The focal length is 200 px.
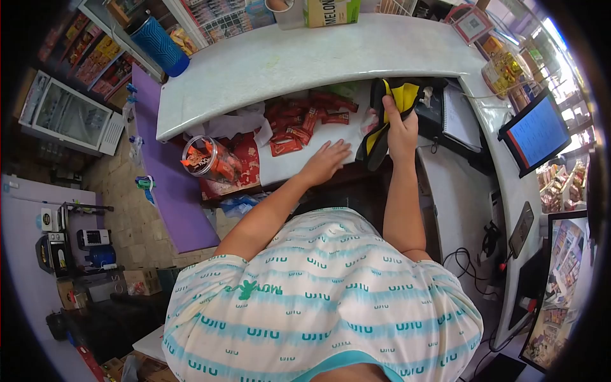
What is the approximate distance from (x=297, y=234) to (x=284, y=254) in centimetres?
8.3

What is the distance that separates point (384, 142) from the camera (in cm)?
31.7

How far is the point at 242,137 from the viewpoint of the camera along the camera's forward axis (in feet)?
1.868

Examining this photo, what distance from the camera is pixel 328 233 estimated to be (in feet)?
1.016

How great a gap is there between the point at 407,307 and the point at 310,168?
394mm

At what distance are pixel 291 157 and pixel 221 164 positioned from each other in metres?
0.211

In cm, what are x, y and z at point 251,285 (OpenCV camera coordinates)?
(-5.9, 10.4, 20.1)

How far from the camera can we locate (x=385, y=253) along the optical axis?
247mm

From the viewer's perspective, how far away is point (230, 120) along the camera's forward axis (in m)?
0.544

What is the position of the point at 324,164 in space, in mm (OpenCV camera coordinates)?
(53, -78, 489)

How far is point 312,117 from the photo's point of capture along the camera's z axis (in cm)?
52.0

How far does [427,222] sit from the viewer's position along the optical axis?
89.6cm

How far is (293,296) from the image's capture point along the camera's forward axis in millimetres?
189

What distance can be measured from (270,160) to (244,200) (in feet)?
0.540

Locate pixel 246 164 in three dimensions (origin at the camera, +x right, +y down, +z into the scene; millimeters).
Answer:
(-172, -92, 567)

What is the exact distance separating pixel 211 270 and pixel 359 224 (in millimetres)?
295

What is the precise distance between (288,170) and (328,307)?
1.375 feet

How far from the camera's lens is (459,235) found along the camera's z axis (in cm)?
49.7
